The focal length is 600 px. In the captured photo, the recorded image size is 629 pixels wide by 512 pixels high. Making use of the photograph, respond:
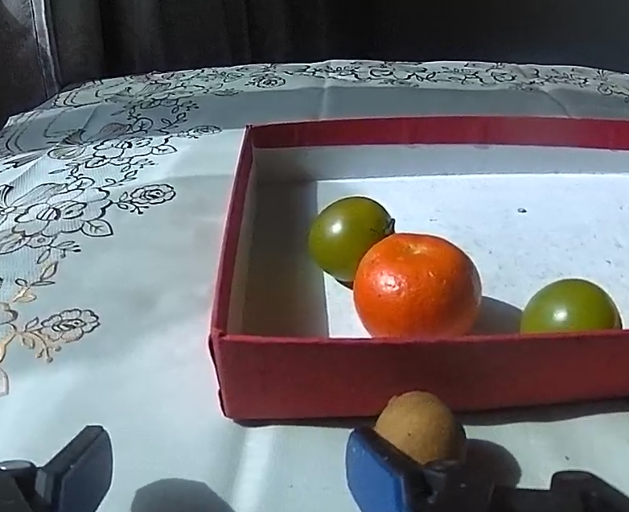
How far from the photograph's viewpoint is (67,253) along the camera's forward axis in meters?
0.273

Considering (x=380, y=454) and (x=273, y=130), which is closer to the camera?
(x=380, y=454)

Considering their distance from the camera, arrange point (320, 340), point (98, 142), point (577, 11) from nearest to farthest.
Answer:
point (320, 340) < point (98, 142) < point (577, 11)

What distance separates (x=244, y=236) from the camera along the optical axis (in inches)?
9.80

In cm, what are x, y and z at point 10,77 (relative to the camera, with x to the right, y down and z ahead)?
(-34.7, -21.5, 61.5)

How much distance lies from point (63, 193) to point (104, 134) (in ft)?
0.354

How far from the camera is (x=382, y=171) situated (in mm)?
326

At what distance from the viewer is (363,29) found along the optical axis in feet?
4.195

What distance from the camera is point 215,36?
0.810 metres

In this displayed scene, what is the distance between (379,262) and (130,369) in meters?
0.094

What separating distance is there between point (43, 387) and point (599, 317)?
189mm

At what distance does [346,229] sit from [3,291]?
156 mm

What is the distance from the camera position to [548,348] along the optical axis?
6.35 inches

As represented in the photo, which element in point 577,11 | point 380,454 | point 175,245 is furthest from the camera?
point 577,11

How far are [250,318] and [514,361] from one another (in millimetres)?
103

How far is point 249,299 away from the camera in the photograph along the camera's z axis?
0.771 ft

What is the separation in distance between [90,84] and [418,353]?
0.560 metres

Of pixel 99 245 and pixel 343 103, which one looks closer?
pixel 99 245

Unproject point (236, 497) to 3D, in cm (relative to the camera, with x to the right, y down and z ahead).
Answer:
(-2.0, 6.7, 15.5)

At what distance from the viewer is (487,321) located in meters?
0.221

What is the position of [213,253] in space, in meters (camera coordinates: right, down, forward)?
(-0.046, -0.001, 0.270)

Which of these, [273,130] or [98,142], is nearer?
[273,130]

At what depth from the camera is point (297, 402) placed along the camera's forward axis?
17.5 centimetres
